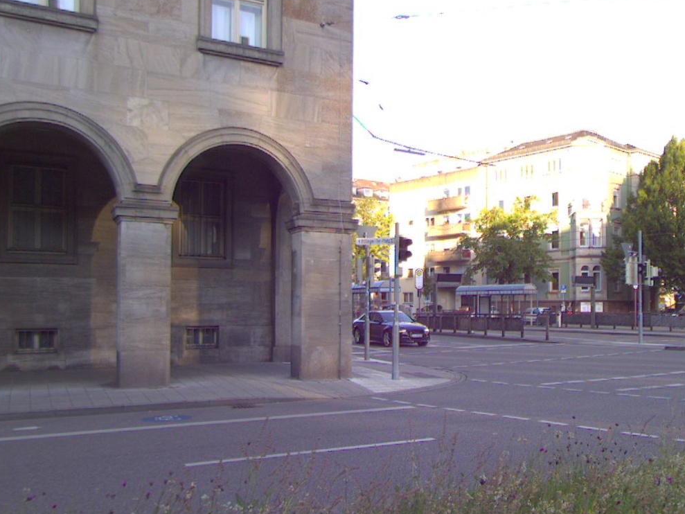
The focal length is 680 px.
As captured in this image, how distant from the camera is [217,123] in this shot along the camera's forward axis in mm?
14413

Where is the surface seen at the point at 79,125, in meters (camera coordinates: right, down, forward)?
(-4.78, -2.31, 13.33)

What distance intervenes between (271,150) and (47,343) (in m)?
6.71

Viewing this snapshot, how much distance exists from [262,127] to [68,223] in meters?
5.17

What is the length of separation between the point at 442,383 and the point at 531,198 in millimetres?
54695

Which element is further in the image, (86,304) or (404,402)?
(86,304)

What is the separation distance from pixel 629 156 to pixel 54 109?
6178 centimetres

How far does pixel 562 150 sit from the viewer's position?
63314 mm

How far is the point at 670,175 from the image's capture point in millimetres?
53921

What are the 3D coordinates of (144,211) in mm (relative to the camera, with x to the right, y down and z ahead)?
(-3753, -826, 13663)

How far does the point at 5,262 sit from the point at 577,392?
1248 centimetres

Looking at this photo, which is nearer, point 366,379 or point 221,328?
point 366,379

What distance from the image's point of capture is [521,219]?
62.9 meters

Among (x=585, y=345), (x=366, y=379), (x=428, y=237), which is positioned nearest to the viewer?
(x=366, y=379)

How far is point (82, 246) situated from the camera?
54.2 ft

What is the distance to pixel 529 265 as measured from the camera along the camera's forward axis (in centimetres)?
6233

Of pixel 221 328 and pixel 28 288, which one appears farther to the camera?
pixel 221 328

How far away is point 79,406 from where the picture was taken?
1149 centimetres

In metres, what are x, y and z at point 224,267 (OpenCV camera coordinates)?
(-2.97, 0.26, 17.83)

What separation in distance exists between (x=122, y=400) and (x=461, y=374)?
311 inches

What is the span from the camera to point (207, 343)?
57.5 ft

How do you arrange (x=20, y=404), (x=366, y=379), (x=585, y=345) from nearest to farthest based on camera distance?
(x=20, y=404) < (x=366, y=379) < (x=585, y=345)

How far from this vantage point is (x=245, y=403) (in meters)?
11.7
